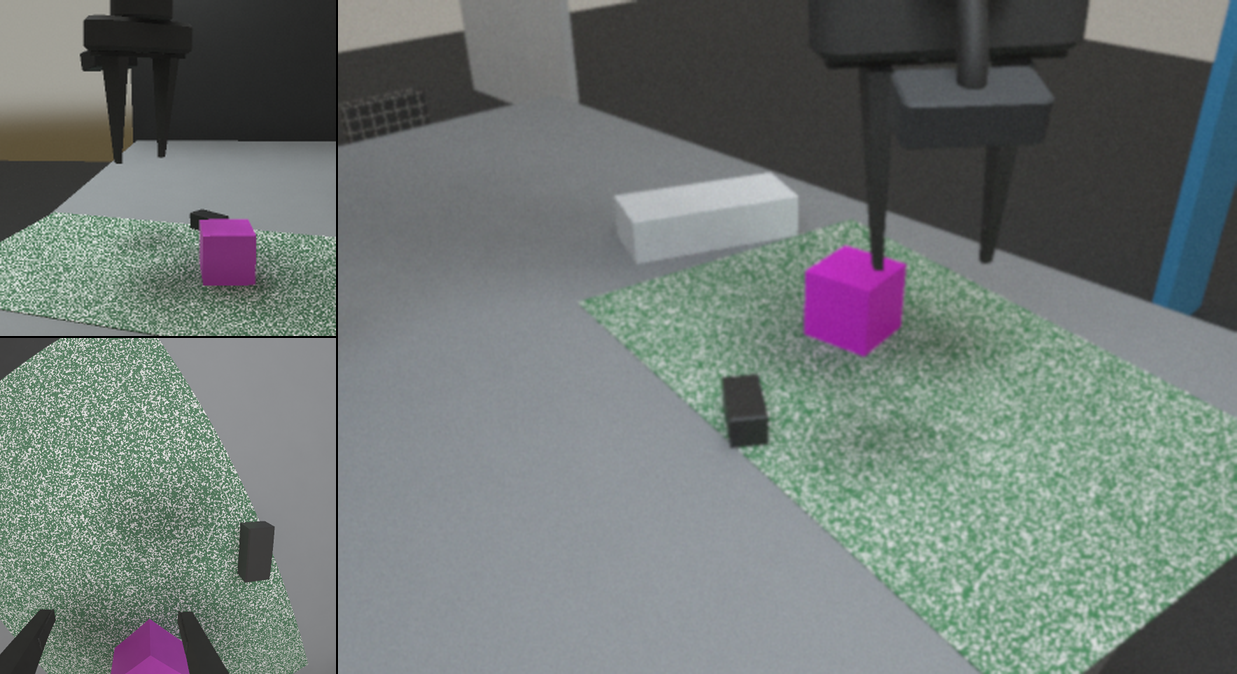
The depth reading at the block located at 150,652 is 19.5 cm.
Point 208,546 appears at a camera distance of 23.6 cm.
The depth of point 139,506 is 22.4 cm.
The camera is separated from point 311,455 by 23.1 cm.
